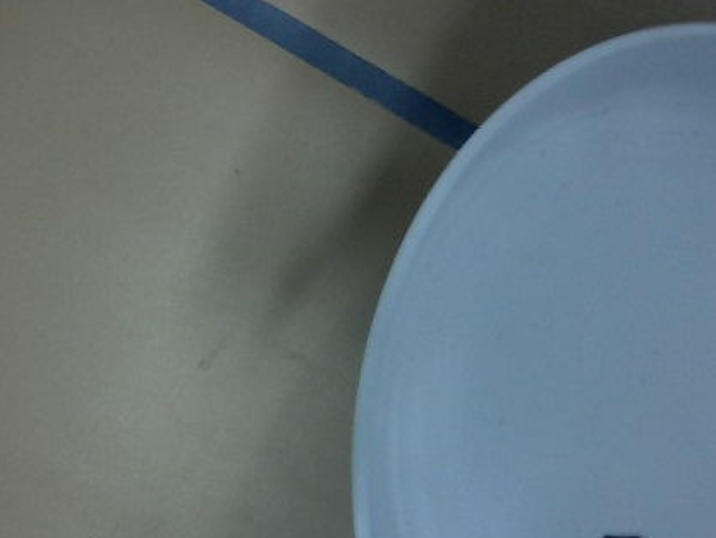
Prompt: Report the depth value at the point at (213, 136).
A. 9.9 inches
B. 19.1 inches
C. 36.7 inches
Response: A

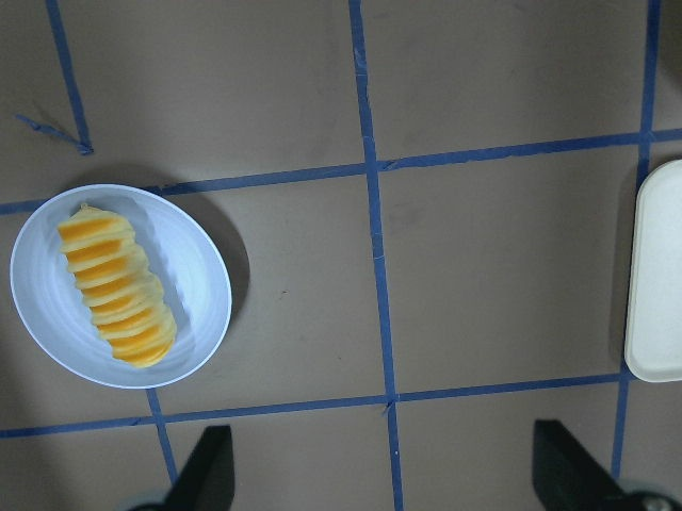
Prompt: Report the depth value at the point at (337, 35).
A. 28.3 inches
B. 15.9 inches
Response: B

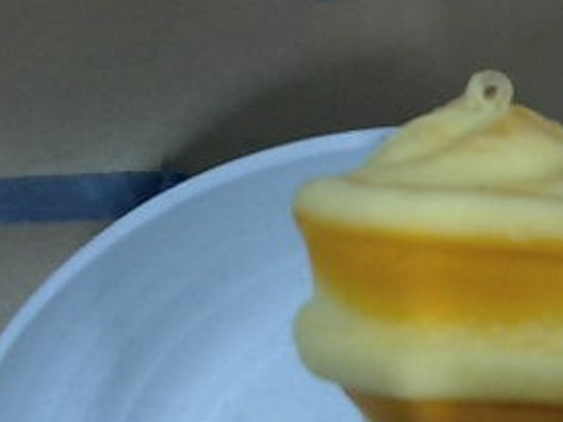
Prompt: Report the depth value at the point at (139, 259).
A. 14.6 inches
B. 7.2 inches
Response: B

